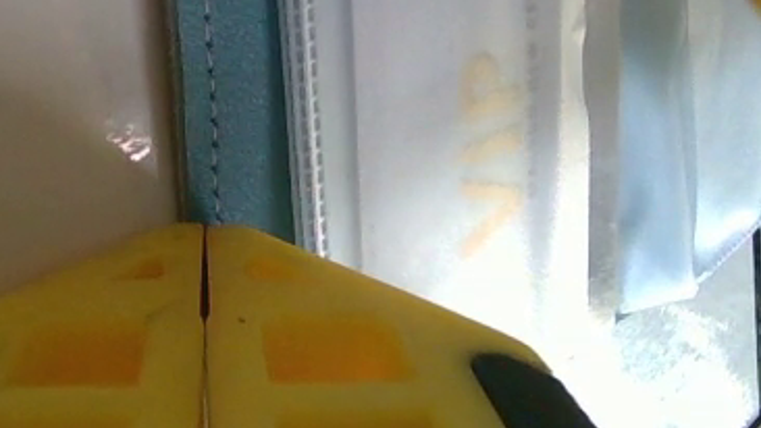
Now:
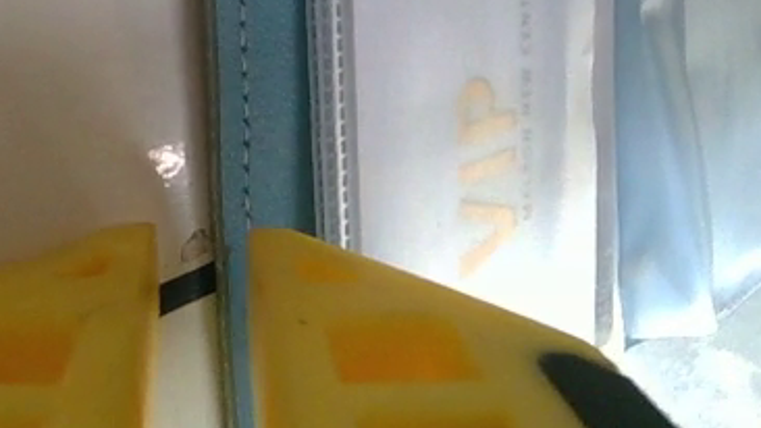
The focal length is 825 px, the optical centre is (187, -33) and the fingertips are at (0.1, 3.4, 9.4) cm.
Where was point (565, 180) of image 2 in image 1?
[563, 155]
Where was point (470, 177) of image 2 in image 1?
[473, 157]
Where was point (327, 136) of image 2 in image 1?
[303, 132]
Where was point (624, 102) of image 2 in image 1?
[626, 72]
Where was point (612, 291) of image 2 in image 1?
[607, 265]
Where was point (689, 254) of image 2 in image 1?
[674, 222]
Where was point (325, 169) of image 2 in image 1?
[302, 166]
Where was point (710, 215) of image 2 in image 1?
[696, 182]
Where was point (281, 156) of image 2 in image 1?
[253, 155]
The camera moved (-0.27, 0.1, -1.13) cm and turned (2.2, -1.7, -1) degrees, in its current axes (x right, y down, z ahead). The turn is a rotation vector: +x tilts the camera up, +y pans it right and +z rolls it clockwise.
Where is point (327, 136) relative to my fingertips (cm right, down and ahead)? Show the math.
In image 1: (303, 132)
Lens distortion: small
Without the rotation = (303, 132) rotated by (-2.2, 1.7, 1) degrees = (326, 168)
Disparity in y = 168 - 136 = 32 px
Pixels from centre = 168 - (-33) = 201 px
Depth = (focal length * move down - pixels from centre * move ahead) / disparity = (825 * 0.1 - 201 * (-1.13)) / 32 = (82.5 - (-227.13)) / 32 = 309.63 / 32 = 9.7 cm
Right of the camera = (x - centre x) * depth / focal length = (327 - 187) * 9.7 / 825 = 1.6 cm
Down from the camera = (y - centre y) * depth / focal length = (136 - (-33)) * 9.7 / 825 = 2.0 cm
From the fingertips = (right, down, depth) - fingertips = (1.6, 2.0, 9.7) - (0.1, 3.4, 9.4) = (1.5, -1.4, 0.3) cm
Would closing now pinch that exact spot? maybe
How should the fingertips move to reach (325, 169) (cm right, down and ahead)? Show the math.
In image 1: (302, 166)
Lens distortion: small
Without the rotation = (302, 166) rotated by (-2.2, 1.7, 1) degrees = (325, 203)
Disparity in y = 203 - 169 = 34 px
Pixels from centre = 203 - (-33) = 236 px
Depth = (focal length * move down - pixels from centre * move ahead) / disparity = (825 * 0.1 - 236 * (-1.13)) / 34 = (82.5 - (-266.68)) / 34 = 349.18 / 34 = 10.3 cm
Right of the camera = (x - centre x) * depth / focal length = (325 - 187) * 10.3 / 825 = 1.7 cm
Down from the camera = (y - centre y) * depth / focal length = (169 - (-33)) * 10.3 / 825 = 2.5 cm
From the fingertips = (right, down, depth) - fingertips = (1.7, 2.5, 10.3) - (0.1, 3.4, 9.4) = (1.6, -0.9, 0.9) cm
Would closing now pinch that exact spot? maybe
